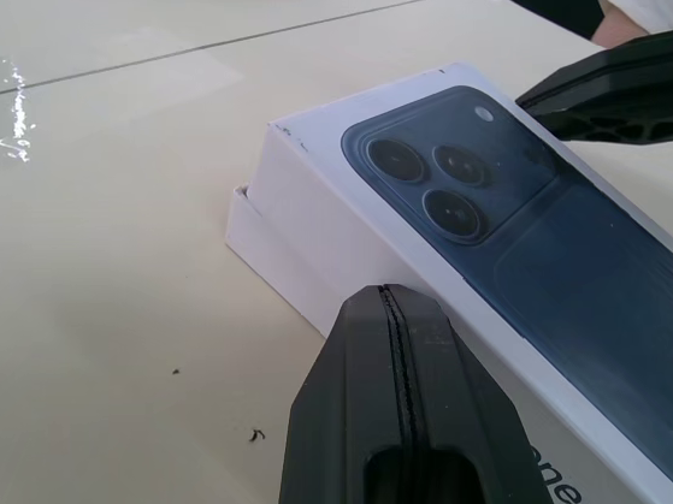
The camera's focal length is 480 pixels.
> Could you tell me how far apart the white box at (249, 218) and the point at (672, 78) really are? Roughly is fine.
about 124 millimeters
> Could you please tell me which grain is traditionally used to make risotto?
Short-grain rice, such as arborio
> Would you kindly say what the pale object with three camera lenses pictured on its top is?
It is a phone box, with a picture of the phone's back on its lid.
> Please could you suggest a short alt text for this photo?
Robot gripper beside a boxed smartphone
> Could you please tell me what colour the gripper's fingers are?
The gripper's fingers are black.
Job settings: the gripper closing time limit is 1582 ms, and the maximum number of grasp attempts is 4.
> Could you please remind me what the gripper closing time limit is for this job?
The gripper closing time limit is 1582 ms.
